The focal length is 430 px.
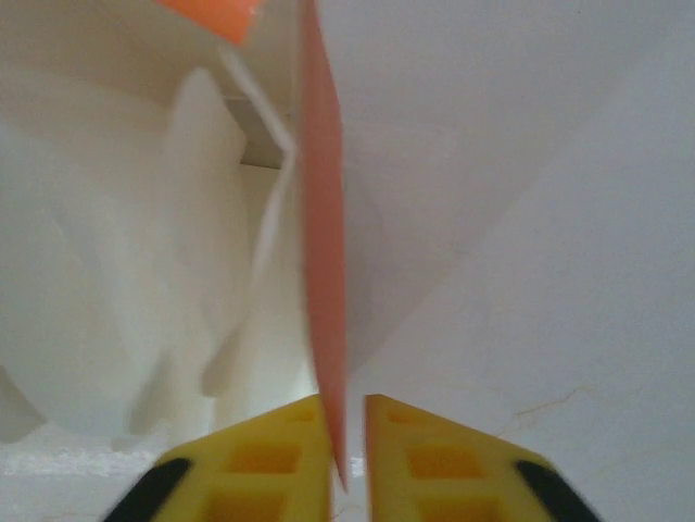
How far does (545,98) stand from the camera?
0.174 metres

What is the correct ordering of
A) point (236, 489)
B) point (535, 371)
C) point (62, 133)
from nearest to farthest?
point (236, 489) → point (62, 133) → point (535, 371)

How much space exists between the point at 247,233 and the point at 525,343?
0.130m

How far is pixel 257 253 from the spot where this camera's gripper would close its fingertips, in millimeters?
96

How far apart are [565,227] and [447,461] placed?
0.144 metres

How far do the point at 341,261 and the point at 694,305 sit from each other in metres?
0.163

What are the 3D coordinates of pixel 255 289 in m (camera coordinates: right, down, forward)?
(-0.037, 0.012, 0.176)

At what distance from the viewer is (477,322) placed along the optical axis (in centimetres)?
18.5

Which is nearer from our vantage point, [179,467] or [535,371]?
[179,467]

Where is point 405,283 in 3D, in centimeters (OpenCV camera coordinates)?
(2.5, 0.9, 18.0)

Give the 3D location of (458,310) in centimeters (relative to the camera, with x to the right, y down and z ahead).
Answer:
(4.9, 2.1, 18.4)

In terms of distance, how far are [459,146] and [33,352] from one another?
0.193 meters

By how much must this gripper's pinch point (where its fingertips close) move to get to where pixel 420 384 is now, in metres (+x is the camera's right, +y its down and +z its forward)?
(0.032, 0.020, 0.093)

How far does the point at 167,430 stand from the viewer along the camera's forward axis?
0.592ft

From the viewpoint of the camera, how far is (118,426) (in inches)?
7.03

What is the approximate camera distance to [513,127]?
0.174m

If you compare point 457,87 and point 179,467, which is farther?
point 457,87

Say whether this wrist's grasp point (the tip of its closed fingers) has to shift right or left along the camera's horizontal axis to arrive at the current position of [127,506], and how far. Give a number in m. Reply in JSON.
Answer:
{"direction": "left", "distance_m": 0.029}

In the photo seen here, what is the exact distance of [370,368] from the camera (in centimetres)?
18.4

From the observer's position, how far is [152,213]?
0.560 ft

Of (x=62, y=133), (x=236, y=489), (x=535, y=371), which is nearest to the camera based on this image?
(x=236, y=489)

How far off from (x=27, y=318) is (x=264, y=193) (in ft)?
0.351

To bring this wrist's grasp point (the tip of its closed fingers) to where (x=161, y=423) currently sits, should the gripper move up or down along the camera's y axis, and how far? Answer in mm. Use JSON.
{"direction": "down", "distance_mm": 35}

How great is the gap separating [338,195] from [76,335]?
0.399ft

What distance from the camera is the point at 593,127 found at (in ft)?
0.582

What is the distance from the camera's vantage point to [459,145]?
17.4 centimetres

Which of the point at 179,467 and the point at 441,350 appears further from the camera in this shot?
the point at 441,350
